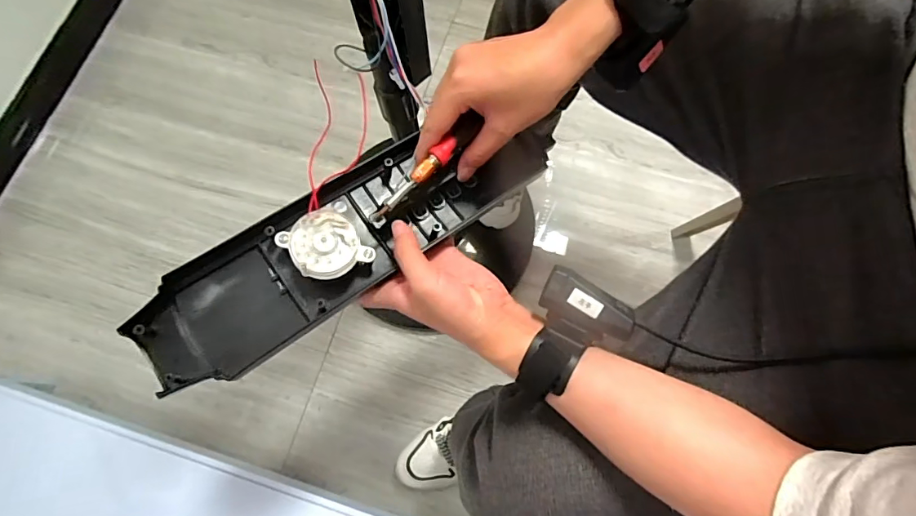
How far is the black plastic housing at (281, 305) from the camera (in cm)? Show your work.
Edges: (155, 376), (533, 135)
Real size ≈ 36.2 cm
Size in the image = sqrt((533 - 155)^2 + (376 - 135)^2) = 448 px
Focal length ≈ 470 px
Distance = focal length * real size / size in the image = 470 * 36.2 / 448 = 38.0 cm
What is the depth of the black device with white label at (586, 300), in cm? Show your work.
Edges: (543, 289), (630, 334)
Real size ≈ 7.3 cm
Size in the image = sqrt((630 - 543)^2 + (334 - 289)^2) = 98 px
Distance = focal length * real size / size in the image = 470 * 7.3 / 98 = 35.0 cm
